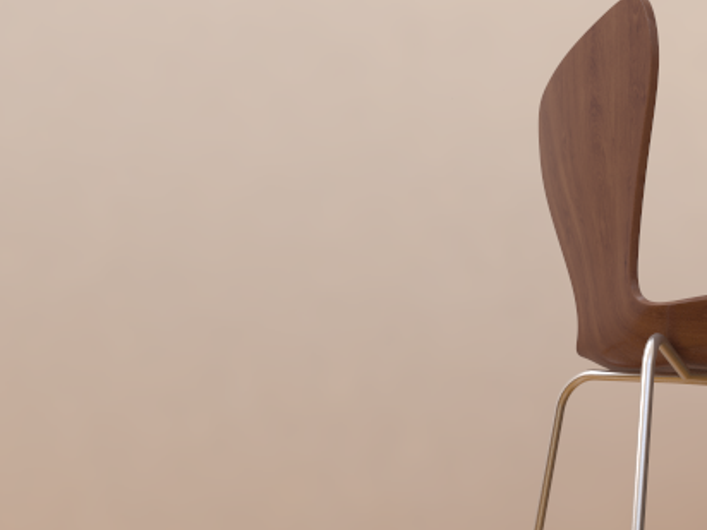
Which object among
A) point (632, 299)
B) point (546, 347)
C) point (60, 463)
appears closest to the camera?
point (632, 299)

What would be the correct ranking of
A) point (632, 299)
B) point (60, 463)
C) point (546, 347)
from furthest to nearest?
point (546, 347) > point (60, 463) > point (632, 299)

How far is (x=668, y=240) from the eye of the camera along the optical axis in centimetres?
264

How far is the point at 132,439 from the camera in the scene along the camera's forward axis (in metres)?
2.43

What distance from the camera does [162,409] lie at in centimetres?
245

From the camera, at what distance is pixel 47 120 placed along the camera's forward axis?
2.53 metres

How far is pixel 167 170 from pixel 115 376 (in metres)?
0.36

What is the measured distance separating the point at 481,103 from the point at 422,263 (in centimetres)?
30

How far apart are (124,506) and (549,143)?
1.01m

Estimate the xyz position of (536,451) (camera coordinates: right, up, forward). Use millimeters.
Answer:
(299, -309, 2526)

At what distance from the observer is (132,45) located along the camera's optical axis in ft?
8.46

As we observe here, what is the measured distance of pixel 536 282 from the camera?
2.59 metres

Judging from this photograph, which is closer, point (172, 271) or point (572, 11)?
point (172, 271)

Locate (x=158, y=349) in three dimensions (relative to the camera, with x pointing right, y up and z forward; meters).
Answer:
(-0.32, -0.14, 2.47)

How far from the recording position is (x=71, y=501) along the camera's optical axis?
2.40 meters

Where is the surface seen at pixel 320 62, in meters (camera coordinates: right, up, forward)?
(-0.06, 0.34, 2.62)

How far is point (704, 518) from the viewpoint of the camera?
2.54m

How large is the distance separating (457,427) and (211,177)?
0.58 meters

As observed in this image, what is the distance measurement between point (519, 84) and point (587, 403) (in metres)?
0.56

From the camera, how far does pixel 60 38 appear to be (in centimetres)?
256

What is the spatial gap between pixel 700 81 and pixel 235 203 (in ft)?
2.73
